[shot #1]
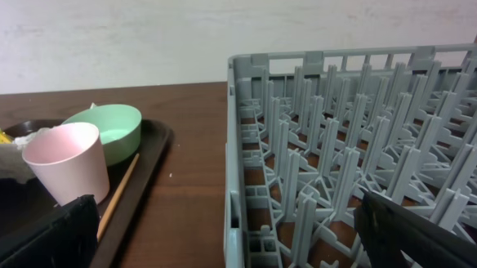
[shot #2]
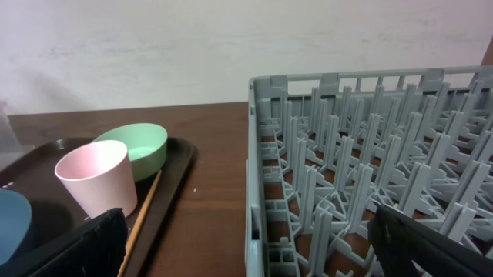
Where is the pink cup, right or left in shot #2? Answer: Left.
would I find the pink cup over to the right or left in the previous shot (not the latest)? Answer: Left.
